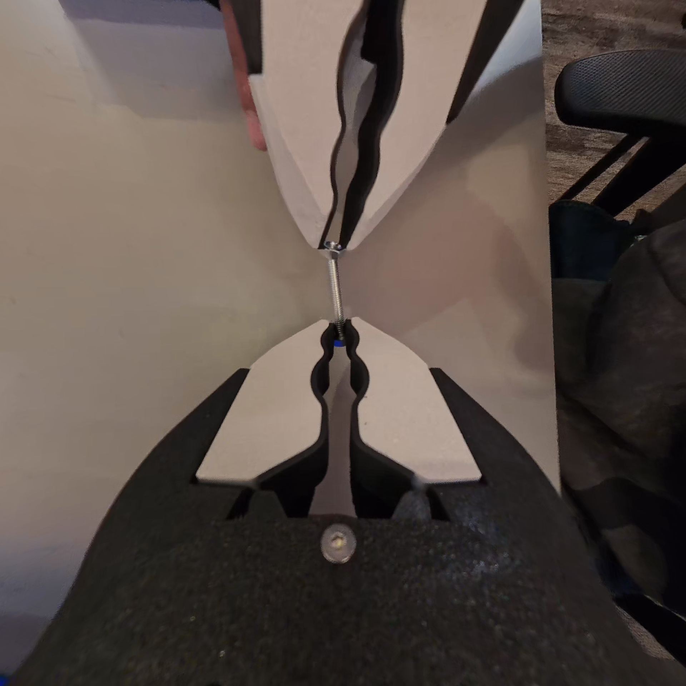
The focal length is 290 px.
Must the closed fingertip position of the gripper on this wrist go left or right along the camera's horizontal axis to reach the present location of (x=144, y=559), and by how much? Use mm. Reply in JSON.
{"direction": "left", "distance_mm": 34}

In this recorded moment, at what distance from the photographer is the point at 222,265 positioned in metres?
0.197

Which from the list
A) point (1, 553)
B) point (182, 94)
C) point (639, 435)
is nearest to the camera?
point (1, 553)

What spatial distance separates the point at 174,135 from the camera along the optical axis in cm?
21.8

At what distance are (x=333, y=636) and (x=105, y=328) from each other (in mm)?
215

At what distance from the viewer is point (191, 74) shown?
23.1 centimetres

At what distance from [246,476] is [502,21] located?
0.481 feet

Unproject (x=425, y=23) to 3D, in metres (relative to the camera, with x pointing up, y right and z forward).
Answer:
(0.091, 0.024, 0.082)

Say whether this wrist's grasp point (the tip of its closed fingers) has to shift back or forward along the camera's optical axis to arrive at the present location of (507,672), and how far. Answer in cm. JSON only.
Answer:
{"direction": "back", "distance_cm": 10.6}

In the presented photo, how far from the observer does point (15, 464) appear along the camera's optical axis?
166 millimetres

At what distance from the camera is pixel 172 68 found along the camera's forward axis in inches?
9.12

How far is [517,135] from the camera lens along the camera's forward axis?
0.228m

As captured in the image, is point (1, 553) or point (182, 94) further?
point (182, 94)

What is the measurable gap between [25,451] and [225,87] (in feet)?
0.946

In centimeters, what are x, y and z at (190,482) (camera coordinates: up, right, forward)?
(-3.0, -3.3, 6.2)

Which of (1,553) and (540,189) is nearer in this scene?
(1,553)

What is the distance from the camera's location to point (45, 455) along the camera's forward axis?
0.549ft

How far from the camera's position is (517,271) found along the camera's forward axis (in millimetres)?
202

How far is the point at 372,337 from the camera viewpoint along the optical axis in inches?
4.35

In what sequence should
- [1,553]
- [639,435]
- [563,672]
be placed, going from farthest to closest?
1. [639,435]
2. [1,553]
3. [563,672]

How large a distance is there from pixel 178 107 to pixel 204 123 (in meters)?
0.027

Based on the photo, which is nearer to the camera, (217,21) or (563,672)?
(563,672)

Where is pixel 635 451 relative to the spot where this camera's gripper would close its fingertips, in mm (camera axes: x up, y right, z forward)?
(-90, 217, 70)

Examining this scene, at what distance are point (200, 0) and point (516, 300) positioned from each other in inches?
14.28

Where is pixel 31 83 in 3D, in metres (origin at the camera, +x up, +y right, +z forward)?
(0.202, -0.242, 0.224)

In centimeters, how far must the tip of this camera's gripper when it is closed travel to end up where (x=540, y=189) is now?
19.8

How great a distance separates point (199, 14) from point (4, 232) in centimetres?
23.7
